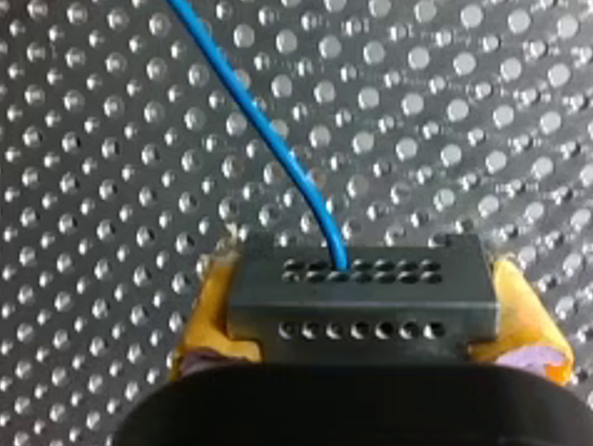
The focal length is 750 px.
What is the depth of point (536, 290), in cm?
33.8
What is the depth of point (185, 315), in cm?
36.9
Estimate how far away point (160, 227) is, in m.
0.363
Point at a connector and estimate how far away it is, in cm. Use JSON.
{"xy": [362, 300], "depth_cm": 12.2}
